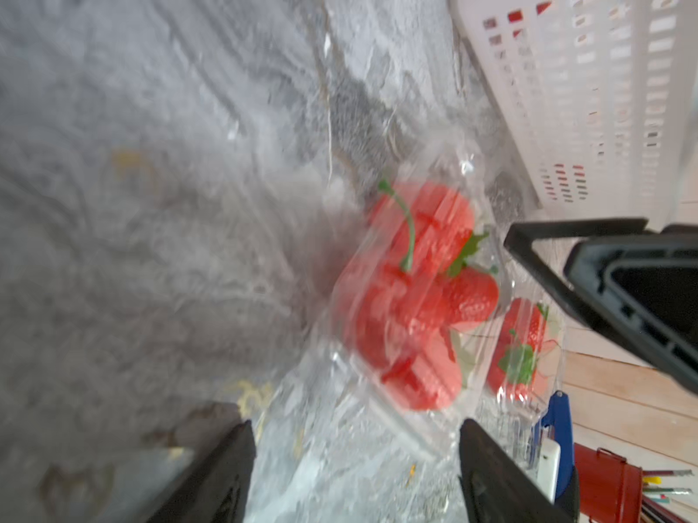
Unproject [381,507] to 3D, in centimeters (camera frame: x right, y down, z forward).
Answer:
(1.7, 12.1, 15.1)

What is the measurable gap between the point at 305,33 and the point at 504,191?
0.21 meters

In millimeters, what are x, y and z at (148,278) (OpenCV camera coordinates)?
(-51, 4, 76)

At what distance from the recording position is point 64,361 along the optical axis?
0.07 metres

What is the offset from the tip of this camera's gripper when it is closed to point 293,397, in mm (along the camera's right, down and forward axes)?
(-23, -5, 15)

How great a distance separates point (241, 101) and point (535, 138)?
0.23 meters

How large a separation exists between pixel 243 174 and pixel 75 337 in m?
0.06

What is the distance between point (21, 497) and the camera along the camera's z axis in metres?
0.06

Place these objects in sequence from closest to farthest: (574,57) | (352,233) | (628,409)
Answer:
1. (352,233)
2. (574,57)
3. (628,409)

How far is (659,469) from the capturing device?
498 mm

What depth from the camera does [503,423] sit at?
29.0cm

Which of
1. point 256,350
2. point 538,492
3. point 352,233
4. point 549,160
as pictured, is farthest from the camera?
point 549,160

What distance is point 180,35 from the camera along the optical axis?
0.08 m

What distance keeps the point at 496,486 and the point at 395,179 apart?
11.7 cm

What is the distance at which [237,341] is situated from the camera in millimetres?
93

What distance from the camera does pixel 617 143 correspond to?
19.2cm

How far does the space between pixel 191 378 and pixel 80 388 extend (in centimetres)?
2.4

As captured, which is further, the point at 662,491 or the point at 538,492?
the point at 662,491

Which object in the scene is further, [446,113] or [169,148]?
[446,113]

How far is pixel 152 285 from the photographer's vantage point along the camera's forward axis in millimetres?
77

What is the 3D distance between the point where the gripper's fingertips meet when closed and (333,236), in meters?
0.07

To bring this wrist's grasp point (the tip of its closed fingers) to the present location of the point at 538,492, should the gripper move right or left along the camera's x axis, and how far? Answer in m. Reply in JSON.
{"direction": "right", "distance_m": 0.040}

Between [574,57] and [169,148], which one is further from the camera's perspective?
[574,57]

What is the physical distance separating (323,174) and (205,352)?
2.77 inches

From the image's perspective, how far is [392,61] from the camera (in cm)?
13.9

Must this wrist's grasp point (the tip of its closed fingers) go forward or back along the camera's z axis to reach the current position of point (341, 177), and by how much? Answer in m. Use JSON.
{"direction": "forward", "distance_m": 0.026}

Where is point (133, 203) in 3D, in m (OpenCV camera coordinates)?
(-0.053, -0.013, 0.073)
